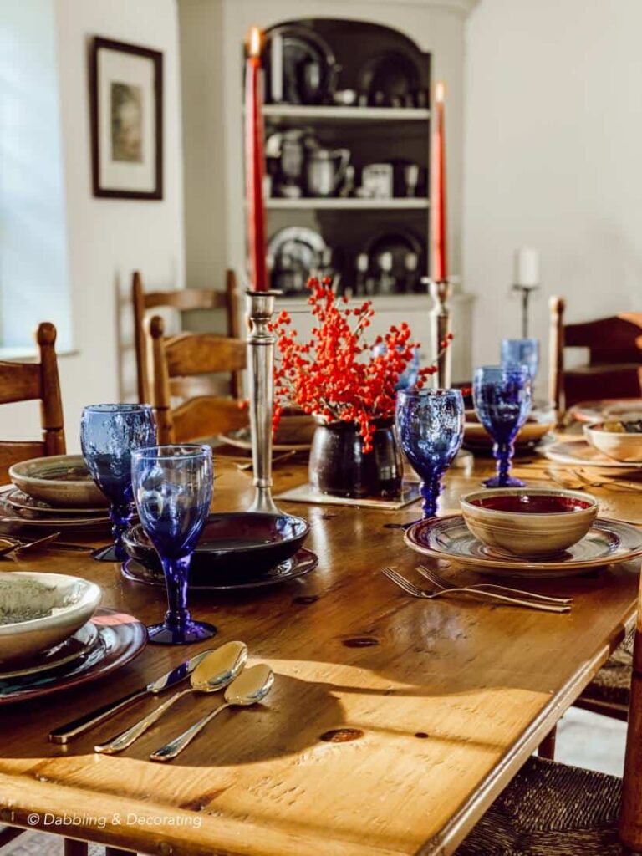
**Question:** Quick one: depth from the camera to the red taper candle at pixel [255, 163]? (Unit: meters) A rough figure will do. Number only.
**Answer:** 2.0

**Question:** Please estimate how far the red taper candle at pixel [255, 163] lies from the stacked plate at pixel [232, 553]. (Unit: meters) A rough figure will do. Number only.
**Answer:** 0.5

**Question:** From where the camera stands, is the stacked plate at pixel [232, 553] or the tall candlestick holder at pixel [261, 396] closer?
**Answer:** stacked plate

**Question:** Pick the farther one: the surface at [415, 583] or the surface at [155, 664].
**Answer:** surface at [415, 583]

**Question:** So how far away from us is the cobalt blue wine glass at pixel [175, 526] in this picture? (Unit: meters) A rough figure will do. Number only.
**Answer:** 1.7

